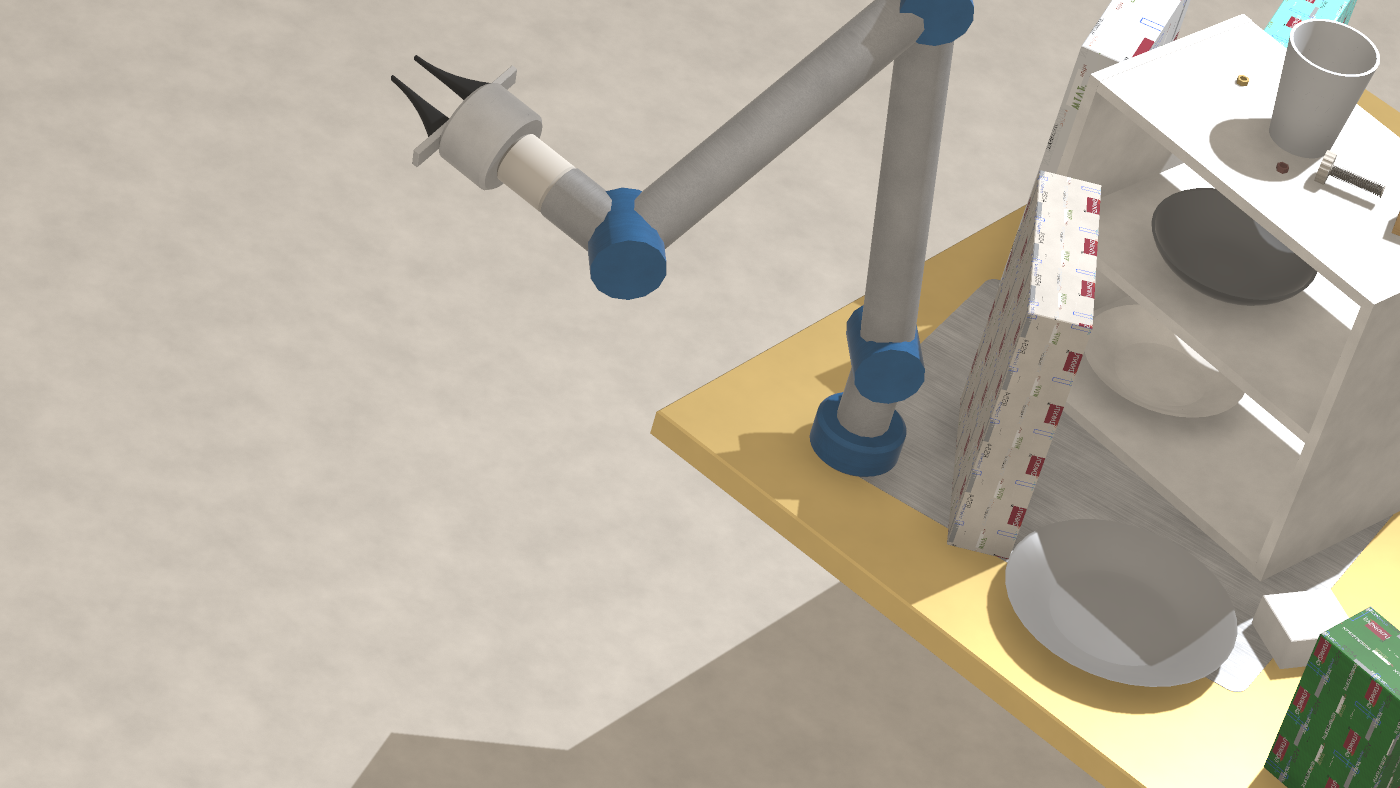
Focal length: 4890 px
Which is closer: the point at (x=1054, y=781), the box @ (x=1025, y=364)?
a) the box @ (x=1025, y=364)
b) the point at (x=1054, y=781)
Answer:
a
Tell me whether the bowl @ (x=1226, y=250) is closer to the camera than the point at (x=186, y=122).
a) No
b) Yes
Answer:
b
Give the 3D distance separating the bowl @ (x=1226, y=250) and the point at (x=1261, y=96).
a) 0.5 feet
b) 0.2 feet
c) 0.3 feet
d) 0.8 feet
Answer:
a
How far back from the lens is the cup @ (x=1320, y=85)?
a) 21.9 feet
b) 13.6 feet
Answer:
b
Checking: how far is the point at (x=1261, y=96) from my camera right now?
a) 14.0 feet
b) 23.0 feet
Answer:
a
